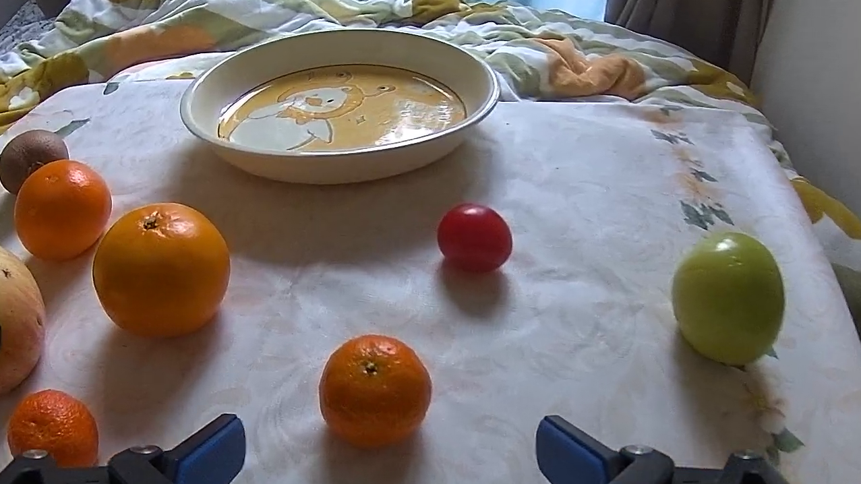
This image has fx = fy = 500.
If the green apple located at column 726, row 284 is towed to the left on screen, is it being pulled toward the kiwi?

Yes

To slide the kiwi toward the centre of the photo, which side of it should you push on, right or left?

Left

Which would a tape measure from the camera show a smaller reading for, the green apple or the kiwi?

The green apple

In standard image coordinates, where y grows downward, which of the red cherry tomato located at column 472, row 232 or the kiwi has the smaller y value?

The kiwi

Moving the green apple the least distance sideways to touch a side border, which border, right or left, would it touch?

Right

